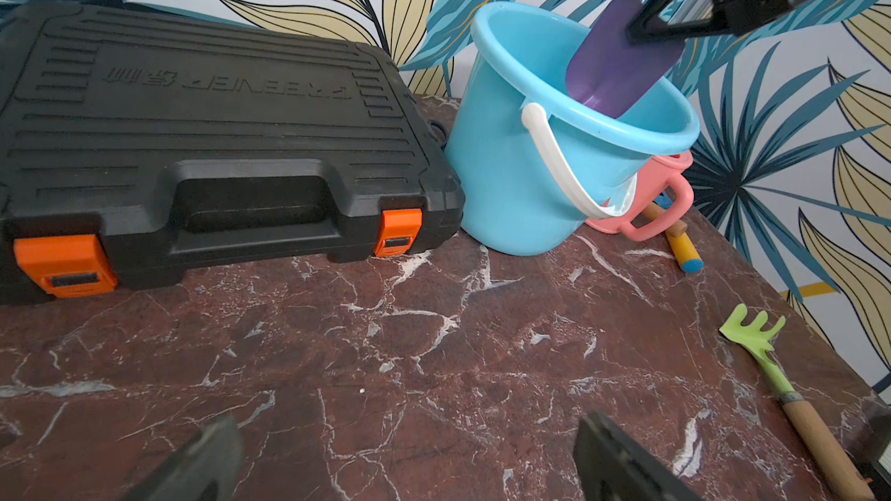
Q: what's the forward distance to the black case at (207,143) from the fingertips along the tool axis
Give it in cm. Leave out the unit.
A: 20.7
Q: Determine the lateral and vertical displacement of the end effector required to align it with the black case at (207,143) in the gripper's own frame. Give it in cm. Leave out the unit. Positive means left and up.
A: (15.4, 2.0)
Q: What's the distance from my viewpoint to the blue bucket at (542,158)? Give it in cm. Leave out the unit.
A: 26.4
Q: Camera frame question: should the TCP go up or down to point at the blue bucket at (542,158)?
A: up
